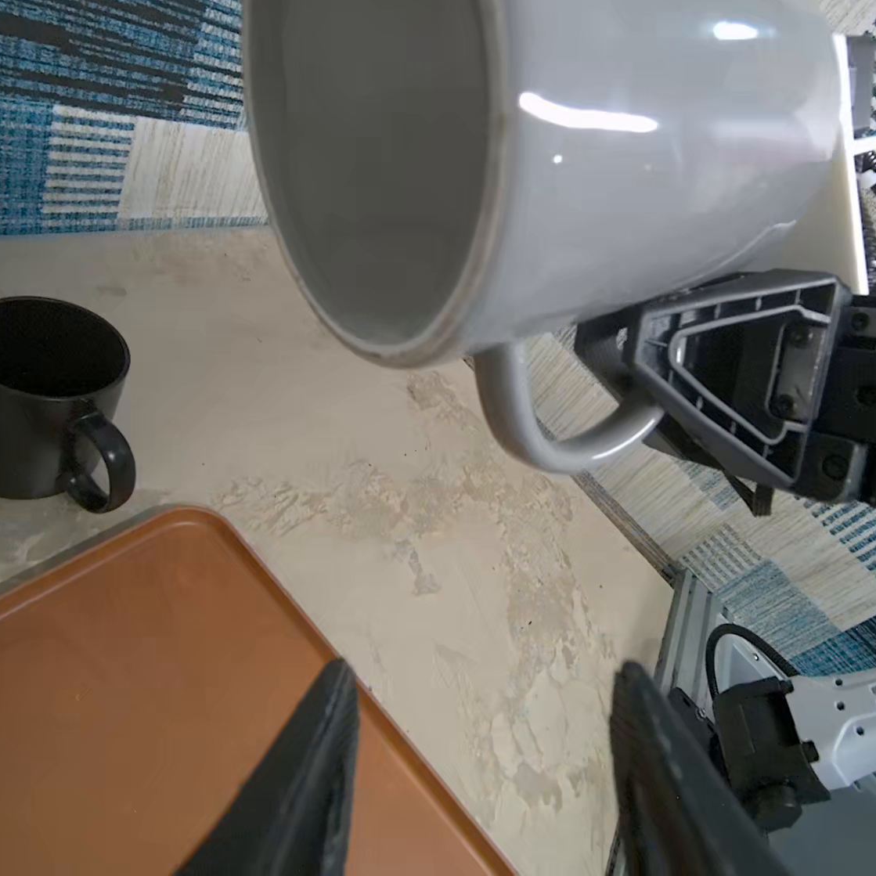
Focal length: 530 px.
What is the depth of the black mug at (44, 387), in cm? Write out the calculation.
Real size ≈ 12.3 cm
Edge pixels: (41, 498), (48, 297)
Size in the image = √((48 − 41)² + (498 − 297)²) = 201 px
Depth = focal length × real size / size in the image = 530 × 12.3 / 201 = 32.4 cm
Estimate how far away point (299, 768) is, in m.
0.065
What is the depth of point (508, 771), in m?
0.423
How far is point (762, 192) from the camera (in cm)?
11.3
